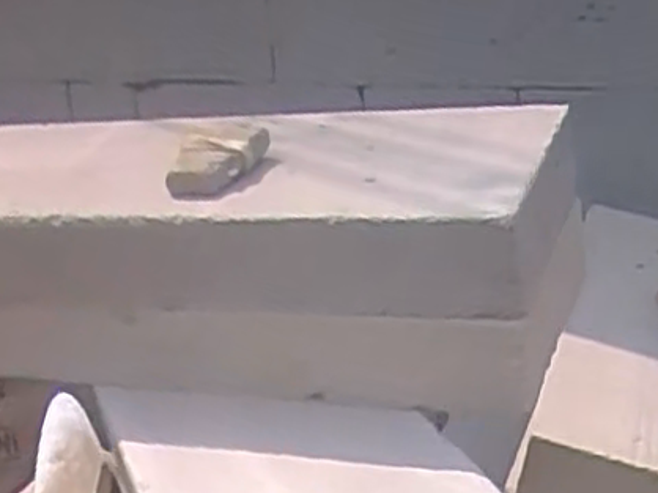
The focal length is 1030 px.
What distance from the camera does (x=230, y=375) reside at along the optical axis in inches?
29.73

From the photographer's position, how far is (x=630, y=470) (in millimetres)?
900

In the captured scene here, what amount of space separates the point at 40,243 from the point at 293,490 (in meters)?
0.260

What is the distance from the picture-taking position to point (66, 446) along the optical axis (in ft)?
3.386

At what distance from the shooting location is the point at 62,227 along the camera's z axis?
737 mm

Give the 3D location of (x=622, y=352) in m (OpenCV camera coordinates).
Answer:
(0.303, 0.109, 1.048)

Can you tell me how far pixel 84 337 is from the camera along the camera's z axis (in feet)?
2.563

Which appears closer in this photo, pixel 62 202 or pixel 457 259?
pixel 457 259

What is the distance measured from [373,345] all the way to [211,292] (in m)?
0.122

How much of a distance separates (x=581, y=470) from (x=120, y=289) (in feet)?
1.458

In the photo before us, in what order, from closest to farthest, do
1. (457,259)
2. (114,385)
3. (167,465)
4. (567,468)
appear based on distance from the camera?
1. (457,259)
2. (167,465)
3. (114,385)
4. (567,468)

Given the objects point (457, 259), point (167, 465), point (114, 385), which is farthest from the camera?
point (114, 385)

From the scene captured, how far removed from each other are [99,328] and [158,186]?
0.124m

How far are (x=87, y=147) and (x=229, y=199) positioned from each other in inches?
7.40

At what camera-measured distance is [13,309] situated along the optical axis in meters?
0.798

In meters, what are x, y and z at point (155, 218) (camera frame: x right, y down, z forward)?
(-0.117, -0.019, 0.708)

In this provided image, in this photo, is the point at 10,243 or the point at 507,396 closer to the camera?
the point at 507,396

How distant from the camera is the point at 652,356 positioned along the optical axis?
1.053 m

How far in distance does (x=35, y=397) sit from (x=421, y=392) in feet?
3.299

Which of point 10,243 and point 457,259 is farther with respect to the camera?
point 10,243

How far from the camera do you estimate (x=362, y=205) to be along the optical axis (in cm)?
65.1

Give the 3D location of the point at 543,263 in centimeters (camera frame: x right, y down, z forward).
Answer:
(12.9, 1.0, 61.3)

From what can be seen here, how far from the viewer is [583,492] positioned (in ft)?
3.019
